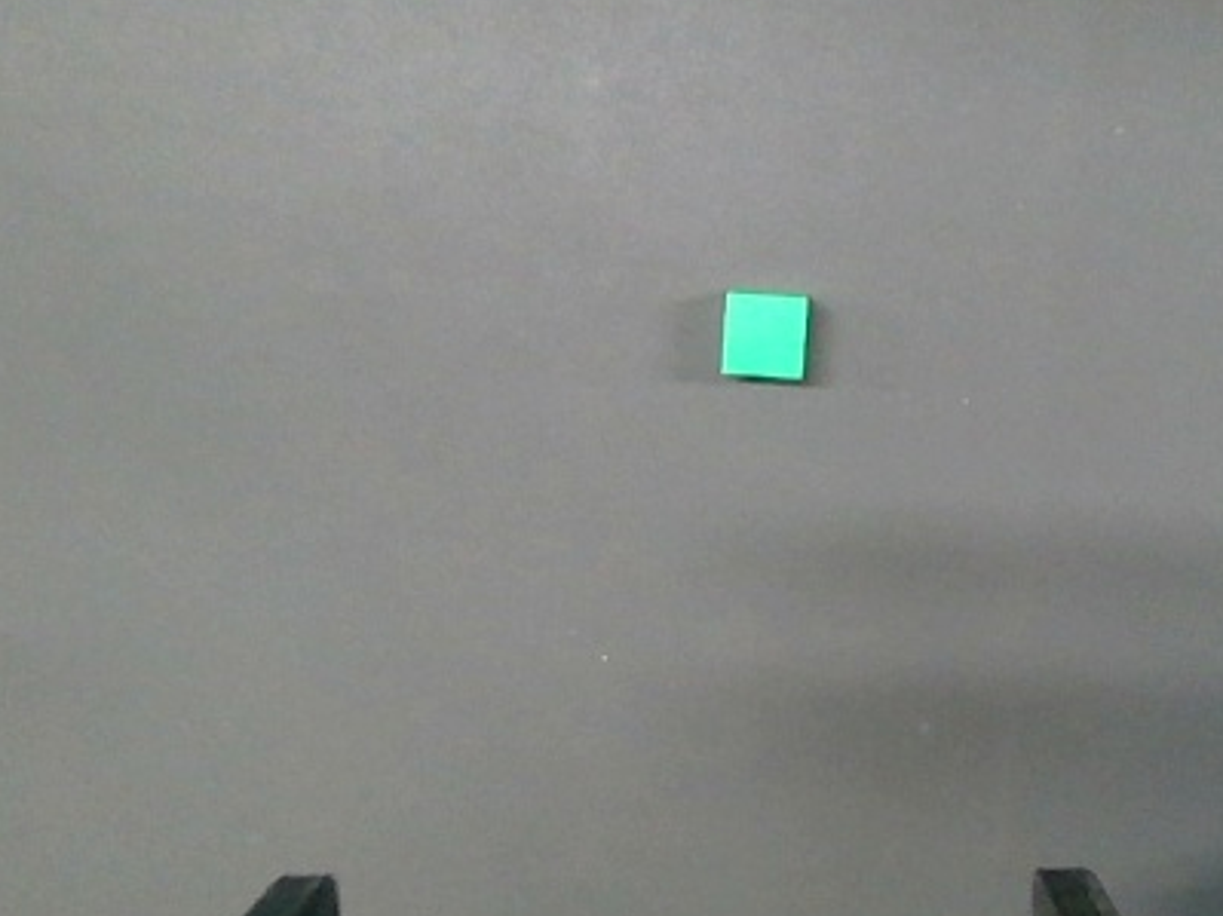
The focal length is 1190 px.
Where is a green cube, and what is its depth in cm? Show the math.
Position in the image: (767, 329)
Opposite edges: (763, 377), (768, 294)
Apparent size = √((768 - 763)² + (377 - 294)²) = 83 px
Real size ≈ 3.5 cm
Distance from the camera = focal length × real size / apparent size = 1190 × 3.5 / 83 = 50.2 cm
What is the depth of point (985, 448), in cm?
55.6
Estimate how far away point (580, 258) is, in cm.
54.2
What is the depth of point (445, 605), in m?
0.575
